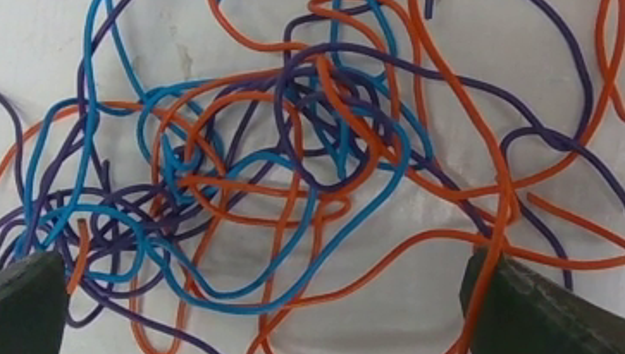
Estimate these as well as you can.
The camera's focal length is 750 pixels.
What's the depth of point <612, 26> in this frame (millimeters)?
The depth is 181 mm.

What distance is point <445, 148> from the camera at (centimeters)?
Close to 19.1 cm.

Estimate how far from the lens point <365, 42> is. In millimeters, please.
I'd estimate 196 mm.

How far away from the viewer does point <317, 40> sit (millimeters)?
It's 199 mm away.

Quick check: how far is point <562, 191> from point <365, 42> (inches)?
It's about 2.4 in.

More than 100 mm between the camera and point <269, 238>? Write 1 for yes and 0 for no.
1

